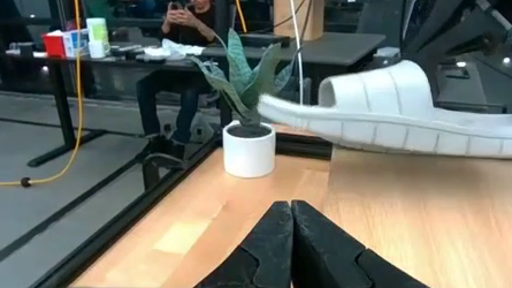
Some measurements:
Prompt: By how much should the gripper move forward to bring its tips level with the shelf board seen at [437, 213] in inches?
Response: about 6.3 inches

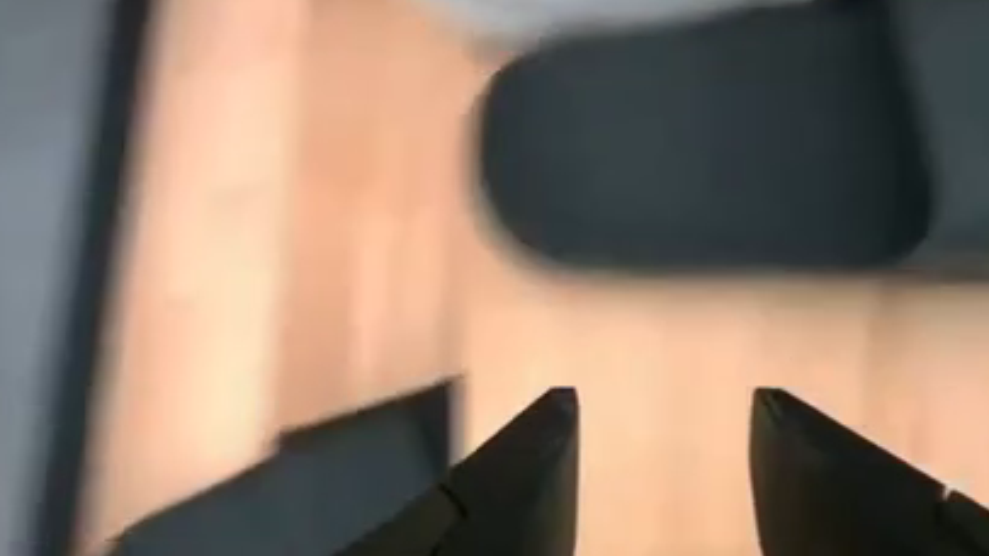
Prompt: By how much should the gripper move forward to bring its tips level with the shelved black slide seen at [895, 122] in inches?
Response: about 5.4 inches

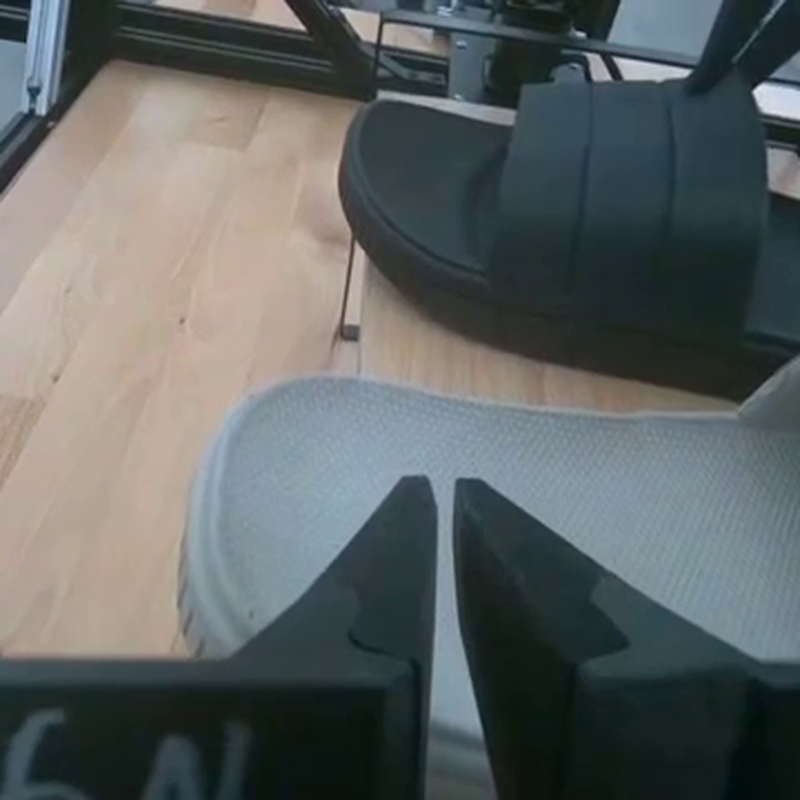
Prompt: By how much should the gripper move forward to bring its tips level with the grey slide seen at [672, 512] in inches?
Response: about 1.4 inches

